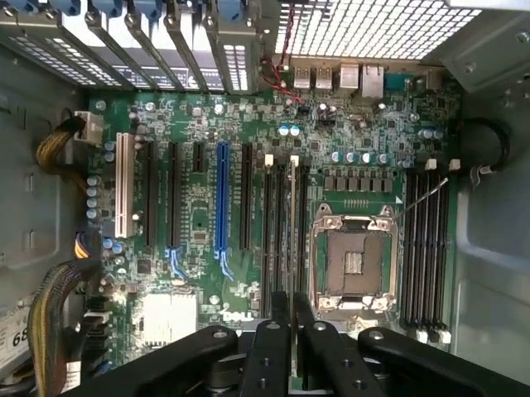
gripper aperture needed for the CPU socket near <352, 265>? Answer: Maybe 7.7 centimeters.
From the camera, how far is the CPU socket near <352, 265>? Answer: 28.5 centimeters.
